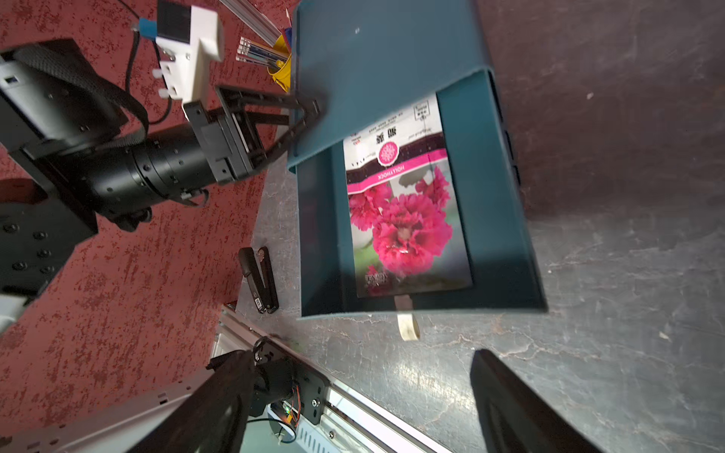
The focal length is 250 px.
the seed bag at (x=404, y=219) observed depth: 24 cm
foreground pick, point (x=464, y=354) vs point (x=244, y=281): point (x=464, y=354)
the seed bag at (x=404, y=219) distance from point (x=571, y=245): 20 cm
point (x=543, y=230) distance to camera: 30 cm
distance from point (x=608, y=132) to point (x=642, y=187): 7 cm
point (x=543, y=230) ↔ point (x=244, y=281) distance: 66 cm
